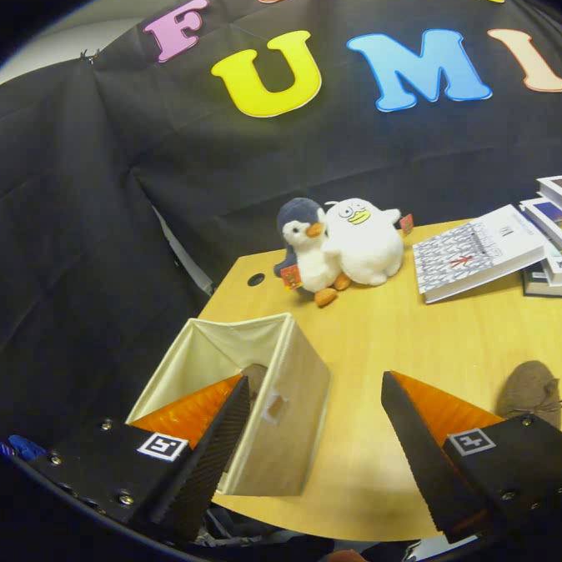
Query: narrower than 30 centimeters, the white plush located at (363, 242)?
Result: yes
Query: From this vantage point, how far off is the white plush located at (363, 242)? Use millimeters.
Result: Around 518 millimeters.
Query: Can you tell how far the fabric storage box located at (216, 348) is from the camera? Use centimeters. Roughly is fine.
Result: About 44 centimeters from the camera.
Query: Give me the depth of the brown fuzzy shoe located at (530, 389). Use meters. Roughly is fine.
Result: Somewhere near 0.22 meters.
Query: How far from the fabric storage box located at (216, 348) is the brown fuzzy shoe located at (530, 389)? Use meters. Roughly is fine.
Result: It's about 0.48 meters.
